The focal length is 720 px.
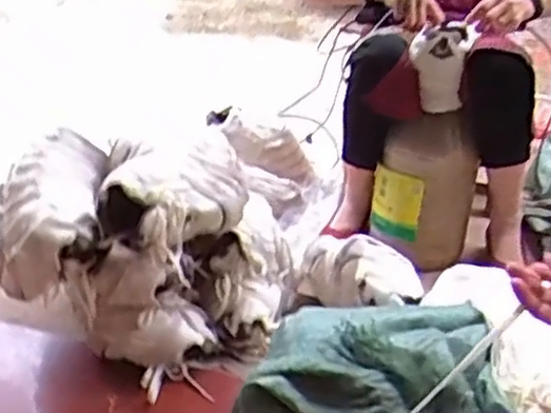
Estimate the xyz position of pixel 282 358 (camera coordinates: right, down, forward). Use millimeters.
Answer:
(9, 183, 860)

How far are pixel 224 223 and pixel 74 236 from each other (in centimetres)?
23.4

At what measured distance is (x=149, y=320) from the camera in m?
1.127

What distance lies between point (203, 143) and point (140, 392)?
1.367 feet

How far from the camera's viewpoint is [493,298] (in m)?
1.250

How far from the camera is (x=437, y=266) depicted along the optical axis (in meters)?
1.521

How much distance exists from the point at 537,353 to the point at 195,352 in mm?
556

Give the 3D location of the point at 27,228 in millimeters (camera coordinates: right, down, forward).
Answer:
(-377, 33, 1073)

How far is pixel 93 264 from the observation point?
3.488ft

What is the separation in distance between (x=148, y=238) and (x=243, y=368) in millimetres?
334

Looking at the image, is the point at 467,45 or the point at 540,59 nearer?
the point at 467,45

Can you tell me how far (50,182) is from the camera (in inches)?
44.15

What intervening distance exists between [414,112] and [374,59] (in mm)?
168

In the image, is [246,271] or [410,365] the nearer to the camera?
[410,365]

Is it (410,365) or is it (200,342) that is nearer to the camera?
(410,365)

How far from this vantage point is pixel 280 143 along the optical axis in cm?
183.6

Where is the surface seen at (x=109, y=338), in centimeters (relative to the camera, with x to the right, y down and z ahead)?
(-26.8, 21.3, 114.0)

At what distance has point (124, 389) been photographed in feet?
3.855

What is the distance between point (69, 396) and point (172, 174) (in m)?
0.389

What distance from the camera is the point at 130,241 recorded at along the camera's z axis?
1.061 metres

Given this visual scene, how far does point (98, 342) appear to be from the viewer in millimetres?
1158

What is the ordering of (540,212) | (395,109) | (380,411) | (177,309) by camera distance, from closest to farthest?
(380,411), (177,309), (395,109), (540,212)

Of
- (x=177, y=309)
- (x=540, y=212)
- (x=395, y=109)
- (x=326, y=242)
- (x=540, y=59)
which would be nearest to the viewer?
(x=177, y=309)
